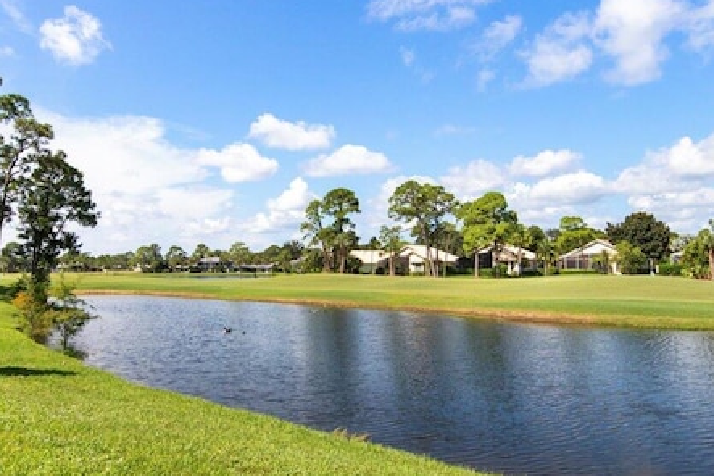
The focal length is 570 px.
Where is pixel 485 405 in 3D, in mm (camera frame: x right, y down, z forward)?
(3555, 4689, 16230)

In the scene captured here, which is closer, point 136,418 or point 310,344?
point 136,418

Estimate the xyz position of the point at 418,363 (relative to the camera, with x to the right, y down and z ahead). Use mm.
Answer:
(2344, 4926, 22535)

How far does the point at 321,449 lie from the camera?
8775 millimetres

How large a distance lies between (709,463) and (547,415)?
12.9 ft

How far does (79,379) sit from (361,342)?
18057 millimetres

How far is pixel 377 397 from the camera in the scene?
1705 centimetres

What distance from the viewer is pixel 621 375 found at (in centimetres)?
2057

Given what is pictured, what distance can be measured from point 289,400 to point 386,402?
280 cm

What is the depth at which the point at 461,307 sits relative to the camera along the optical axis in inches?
1753

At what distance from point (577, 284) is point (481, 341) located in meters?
29.3

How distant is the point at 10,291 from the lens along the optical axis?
152 ft

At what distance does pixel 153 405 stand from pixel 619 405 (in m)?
12.7

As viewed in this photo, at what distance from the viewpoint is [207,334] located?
1244 inches

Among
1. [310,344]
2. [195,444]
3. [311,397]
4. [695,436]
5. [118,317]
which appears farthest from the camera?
[118,317]

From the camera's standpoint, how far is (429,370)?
21211 mm

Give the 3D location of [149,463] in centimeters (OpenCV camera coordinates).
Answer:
(-230, 250, 611)

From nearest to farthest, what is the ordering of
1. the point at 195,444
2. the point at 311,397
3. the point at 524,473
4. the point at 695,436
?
the point at 195,444, the point at 524,473, the point at 695,436, the point at 311,397

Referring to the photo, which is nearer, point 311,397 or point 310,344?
point 311,397

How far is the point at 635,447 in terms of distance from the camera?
1291 centimetres

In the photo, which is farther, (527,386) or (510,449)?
(527,386)

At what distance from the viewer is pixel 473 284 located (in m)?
62.8

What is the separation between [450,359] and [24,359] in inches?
619
